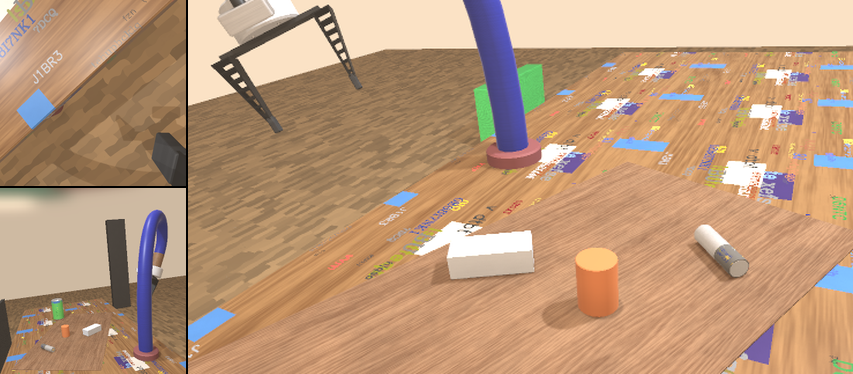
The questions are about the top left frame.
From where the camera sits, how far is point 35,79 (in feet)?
0.889

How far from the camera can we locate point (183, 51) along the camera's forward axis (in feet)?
2.723

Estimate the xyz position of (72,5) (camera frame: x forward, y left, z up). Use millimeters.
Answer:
(259, 24, 100)

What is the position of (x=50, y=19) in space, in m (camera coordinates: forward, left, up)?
(0.264, 0.050, 0.088)

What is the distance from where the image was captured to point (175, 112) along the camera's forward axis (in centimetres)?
84.3

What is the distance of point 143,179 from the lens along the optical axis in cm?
87.1

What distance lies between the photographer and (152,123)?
85.6 centimetres

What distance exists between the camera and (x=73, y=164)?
912mm

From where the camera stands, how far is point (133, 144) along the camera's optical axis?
2.856ft

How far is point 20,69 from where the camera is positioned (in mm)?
273

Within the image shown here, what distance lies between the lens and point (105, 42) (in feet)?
0.838
